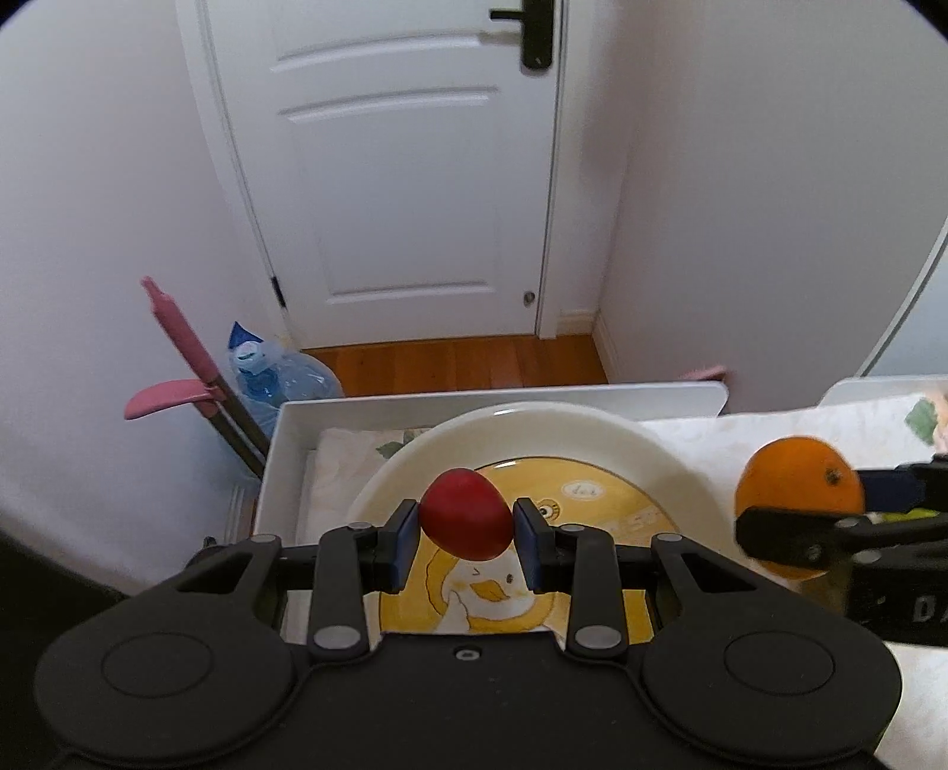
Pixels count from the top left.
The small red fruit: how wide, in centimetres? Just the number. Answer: 3
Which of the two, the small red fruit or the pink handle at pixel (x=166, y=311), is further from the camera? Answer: pink handle
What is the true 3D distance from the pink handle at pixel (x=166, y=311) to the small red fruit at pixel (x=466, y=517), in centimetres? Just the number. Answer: 29
